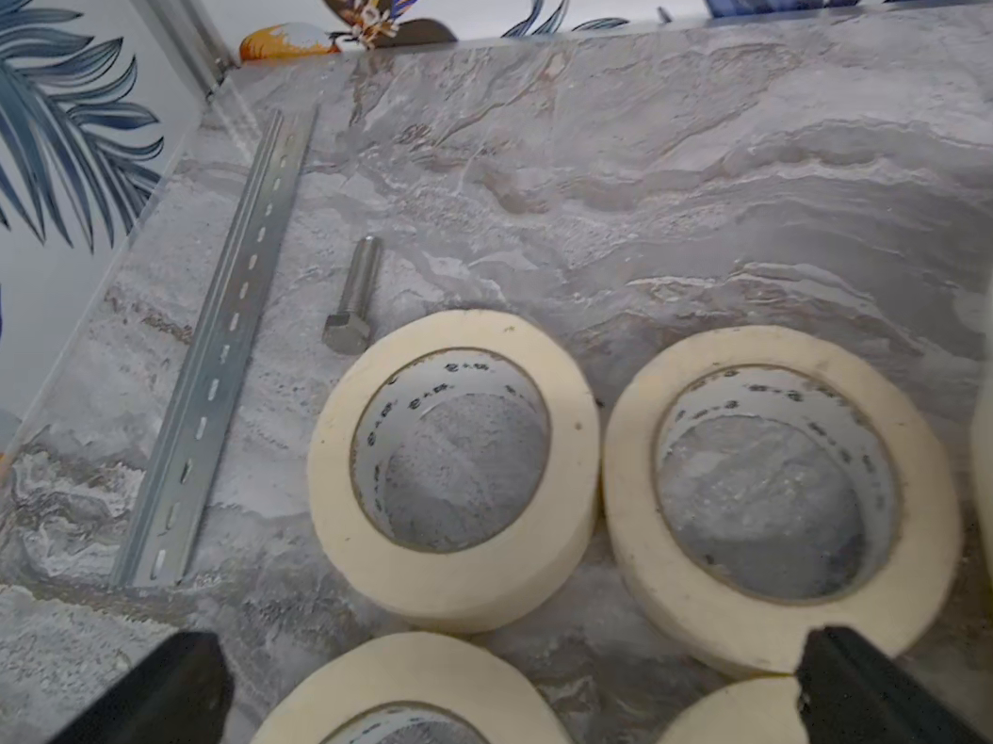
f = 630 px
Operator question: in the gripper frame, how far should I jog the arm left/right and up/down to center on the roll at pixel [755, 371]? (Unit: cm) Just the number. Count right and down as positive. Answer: (+9.3, +3.9)
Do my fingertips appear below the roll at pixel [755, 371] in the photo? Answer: Yes
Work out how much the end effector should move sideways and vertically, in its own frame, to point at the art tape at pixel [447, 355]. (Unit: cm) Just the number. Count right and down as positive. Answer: (-2.8, +4.9)
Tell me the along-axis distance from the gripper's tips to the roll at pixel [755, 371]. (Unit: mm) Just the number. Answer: 143
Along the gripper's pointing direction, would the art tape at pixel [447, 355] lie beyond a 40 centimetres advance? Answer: No
